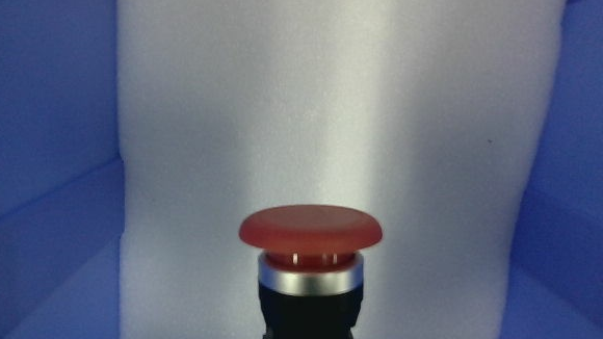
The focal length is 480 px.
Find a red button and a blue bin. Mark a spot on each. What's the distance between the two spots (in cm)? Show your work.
Red button: at (310, 235), depth ≈ 13.1 cm
Blue bin: at (31, 192), depth ≈ 13.9 cm
Difference in the image plane ≈ 8.1 cm
Depth difference = 13.9 - 13.1 = 0.8 cm
Straight-line distance = √(difference in the image plane² + depth difference²) = √(8.1² + 0.8²) = 8.1 cm
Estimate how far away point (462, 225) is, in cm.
21.6
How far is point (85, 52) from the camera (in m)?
0.169
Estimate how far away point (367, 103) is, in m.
0.203
